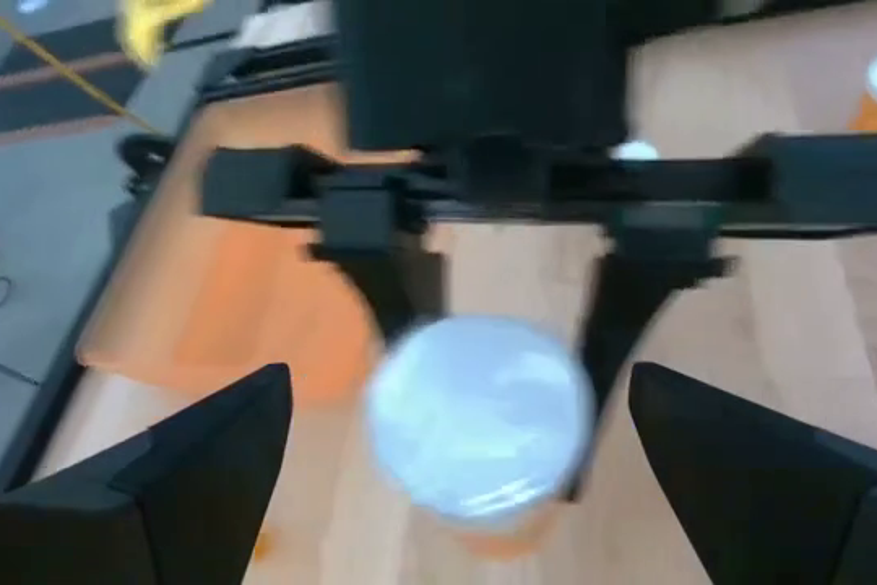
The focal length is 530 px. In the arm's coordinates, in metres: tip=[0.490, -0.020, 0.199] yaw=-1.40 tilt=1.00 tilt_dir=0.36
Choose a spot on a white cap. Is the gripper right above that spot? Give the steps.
White cap: at (481, 397)
Spot straight below the gripper: (463, 389)
Gap right in the picture ≈ 0.003 m
Gap up in the picture ≈ -0.004 m
Picture right, in the arm's axes = (cos(yaw), sin(yaw)) = (cos(-1.40), sin(-1.40)) = (0.170, -0.985)
Picture up, in the arm's axes = (-sin(yaw), cos(yaw)) = (0.985, 0.170)
Move = gap right × picture right + gap up × picture up = 0.003 × (0.170, -0.985) + (-0.004) × (0.985, 0.170) = (-0.003, -0.004) m
Target = tip + move = (0.490, -0.020) + (-0.003, -0.004) = (0.487, -0.024) m
Distance to move = √((-0.003)² + (-0.004)²) = 0.005 m
Lined up (within 0.02 m)? 0.005 < 0.02, so yes
